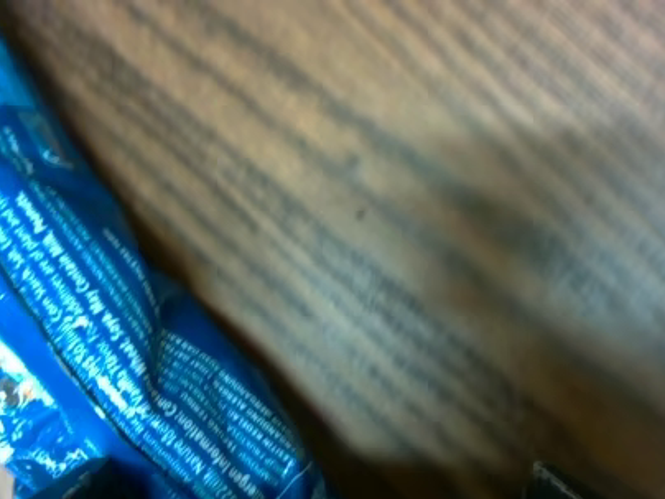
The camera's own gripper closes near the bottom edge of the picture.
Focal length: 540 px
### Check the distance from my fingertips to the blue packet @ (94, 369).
Approximately 4.4 centimeters.

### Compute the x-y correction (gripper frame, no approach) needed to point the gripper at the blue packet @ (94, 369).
Left: 3.8 centimeters; up: 2.1 centimeters.

